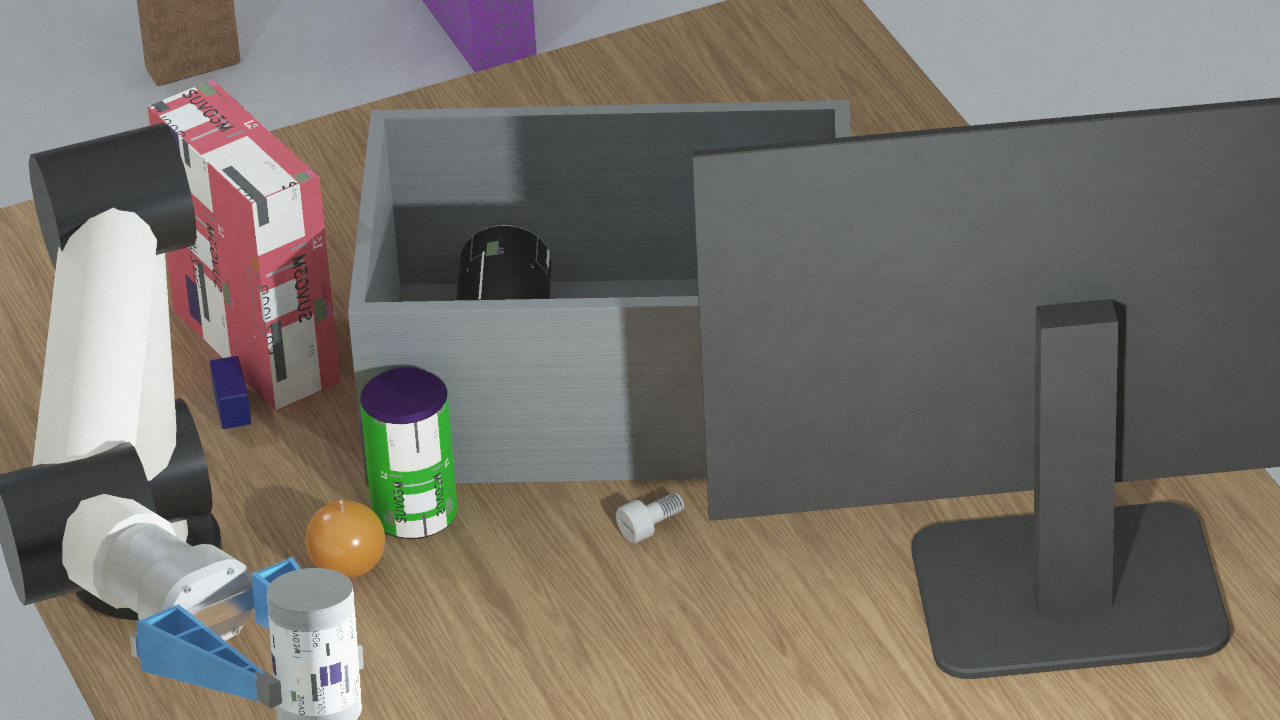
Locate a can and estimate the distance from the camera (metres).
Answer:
[409, 452], 3.723 metres

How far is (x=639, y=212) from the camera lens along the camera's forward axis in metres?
3.975

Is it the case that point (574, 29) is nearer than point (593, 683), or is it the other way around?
point (593, 683)

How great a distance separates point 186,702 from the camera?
3.649 meters

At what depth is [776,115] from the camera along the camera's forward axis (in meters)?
3.911

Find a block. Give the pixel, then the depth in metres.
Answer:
[230, 392], 3.881 metres

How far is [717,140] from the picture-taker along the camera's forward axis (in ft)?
12.887

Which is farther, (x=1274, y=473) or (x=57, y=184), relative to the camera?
(x=1274, y=473)

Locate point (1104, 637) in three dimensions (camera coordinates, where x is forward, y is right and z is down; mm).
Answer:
(3646, 342, 204)

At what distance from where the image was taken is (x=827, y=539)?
12.338ft

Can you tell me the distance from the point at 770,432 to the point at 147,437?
458mm

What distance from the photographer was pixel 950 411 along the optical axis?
11.725ft

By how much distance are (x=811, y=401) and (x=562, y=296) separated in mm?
493

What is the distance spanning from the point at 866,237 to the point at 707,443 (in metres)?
0.210

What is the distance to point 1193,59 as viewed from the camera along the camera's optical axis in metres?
5.292

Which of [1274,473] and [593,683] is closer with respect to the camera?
[593,683]

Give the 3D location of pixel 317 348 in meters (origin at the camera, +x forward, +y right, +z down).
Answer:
(3.900, -0.254, -0.009)

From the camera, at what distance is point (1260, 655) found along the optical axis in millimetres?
3638

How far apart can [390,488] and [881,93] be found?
689 mm
